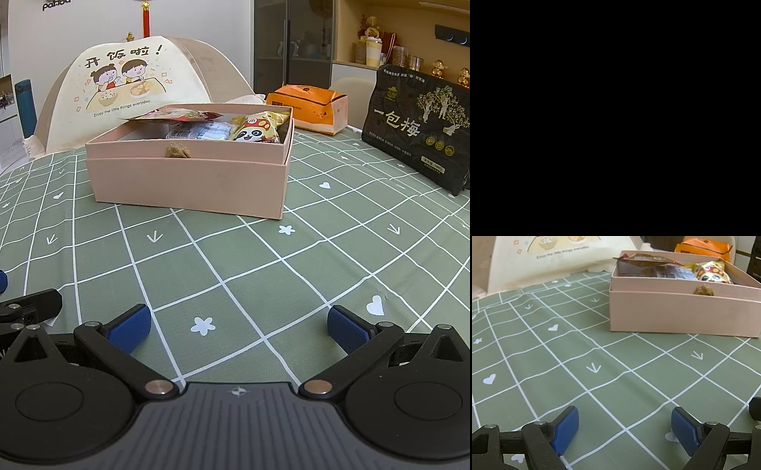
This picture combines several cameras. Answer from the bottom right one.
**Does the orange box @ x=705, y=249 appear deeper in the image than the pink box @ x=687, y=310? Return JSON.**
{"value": true}

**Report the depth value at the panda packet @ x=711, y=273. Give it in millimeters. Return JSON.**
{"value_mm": 331}

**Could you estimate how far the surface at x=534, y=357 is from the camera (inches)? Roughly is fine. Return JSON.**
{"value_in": 9}

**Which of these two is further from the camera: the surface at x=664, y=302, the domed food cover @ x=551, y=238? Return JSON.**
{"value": "domed food cover @ x=551, y=238"}

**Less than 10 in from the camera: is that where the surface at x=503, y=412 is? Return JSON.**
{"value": true}

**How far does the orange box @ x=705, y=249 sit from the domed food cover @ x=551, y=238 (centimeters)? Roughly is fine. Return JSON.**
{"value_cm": 38}

